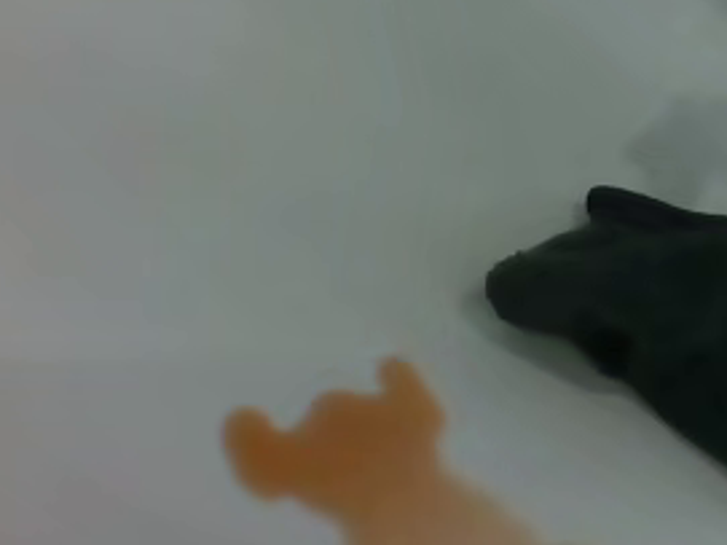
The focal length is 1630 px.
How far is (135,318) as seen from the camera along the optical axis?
386 mm

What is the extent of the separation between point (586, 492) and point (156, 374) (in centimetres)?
10.5

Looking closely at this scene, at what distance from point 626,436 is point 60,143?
0.160 meters

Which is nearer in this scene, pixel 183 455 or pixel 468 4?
pixel 183 455

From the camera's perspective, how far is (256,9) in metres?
0.479

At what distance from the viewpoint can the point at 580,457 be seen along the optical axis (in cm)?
39.6

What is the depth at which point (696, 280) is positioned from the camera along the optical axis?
16.28 inches

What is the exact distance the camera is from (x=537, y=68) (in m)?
0.501

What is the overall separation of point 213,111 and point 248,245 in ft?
0.161

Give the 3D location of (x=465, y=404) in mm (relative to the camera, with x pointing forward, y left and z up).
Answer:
(397, -25, -32)

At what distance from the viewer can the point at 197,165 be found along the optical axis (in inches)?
16.81

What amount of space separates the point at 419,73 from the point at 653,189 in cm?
7.7

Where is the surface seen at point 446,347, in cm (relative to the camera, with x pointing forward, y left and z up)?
(40.9, -2.1, -1.9)

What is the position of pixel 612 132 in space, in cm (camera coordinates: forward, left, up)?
(48.9, -7.5, 4.2)

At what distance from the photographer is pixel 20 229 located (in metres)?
0.394

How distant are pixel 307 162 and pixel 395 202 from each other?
1.03 inches

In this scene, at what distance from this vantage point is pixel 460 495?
378 mm

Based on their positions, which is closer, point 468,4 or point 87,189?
point 87,189

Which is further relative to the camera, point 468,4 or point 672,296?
point 468,4

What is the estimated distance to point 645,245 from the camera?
16.39 inches

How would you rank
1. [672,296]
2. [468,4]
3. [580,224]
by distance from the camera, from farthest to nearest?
[468,4] → [580,224] → [672,296]

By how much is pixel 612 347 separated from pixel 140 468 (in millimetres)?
126

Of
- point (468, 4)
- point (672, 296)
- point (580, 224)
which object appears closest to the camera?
point (672, 296)
